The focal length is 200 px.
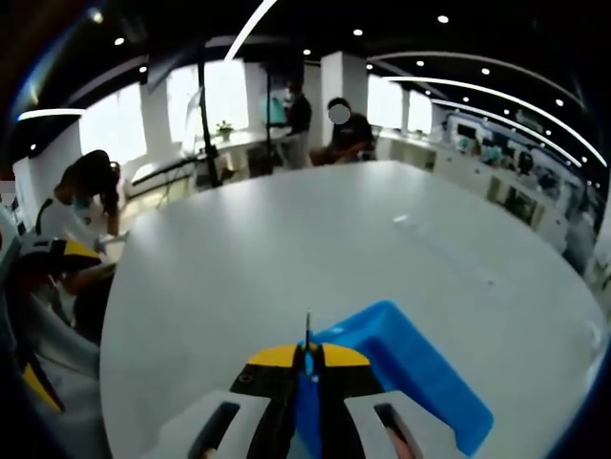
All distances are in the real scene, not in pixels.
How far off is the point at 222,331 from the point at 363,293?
183 mm

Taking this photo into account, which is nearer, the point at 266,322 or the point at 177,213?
the point at 266,322

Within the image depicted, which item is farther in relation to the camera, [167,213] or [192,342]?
[167,213]

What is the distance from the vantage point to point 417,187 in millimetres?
600

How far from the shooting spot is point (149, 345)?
0.569 ft

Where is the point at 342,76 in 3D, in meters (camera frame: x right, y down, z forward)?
(0.577, -2.812, 2.527)

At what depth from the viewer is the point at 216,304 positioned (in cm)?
24.0

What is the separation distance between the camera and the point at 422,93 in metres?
3.61

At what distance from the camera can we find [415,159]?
2745mm

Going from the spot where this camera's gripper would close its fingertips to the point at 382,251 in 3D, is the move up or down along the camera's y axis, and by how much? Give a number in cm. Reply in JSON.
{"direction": "up", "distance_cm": 5.0}

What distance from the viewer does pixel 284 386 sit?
6.1 centimetres

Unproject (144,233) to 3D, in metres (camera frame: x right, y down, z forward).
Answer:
(-0.407, -0.026, 0.386)

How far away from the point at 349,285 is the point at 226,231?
0.26 m

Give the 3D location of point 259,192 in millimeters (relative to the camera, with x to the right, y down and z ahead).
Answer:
(-137, -144, 545)

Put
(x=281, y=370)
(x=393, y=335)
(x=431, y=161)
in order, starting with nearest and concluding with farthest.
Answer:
(x=281, y=370) → (x=393, y=335) → (x=431, y=161)

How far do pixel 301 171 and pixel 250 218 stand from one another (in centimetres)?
36.1

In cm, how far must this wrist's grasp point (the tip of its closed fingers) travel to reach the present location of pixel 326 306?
11.9

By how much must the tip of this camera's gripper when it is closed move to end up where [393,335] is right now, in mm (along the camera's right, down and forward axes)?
(78, 25, 43)

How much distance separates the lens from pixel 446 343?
0.595ft

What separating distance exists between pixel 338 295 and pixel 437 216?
14.51 inches

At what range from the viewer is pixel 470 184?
1.63m

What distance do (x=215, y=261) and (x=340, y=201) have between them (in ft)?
1.05

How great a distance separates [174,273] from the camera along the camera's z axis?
0.931 ft

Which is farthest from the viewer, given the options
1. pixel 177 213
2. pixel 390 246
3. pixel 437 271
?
pixel 177 213

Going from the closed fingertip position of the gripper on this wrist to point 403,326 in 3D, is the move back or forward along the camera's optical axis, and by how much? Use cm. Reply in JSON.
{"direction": "forward", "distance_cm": 3.2}

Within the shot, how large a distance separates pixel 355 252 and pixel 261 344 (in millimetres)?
205

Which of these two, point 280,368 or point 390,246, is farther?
point 390,246
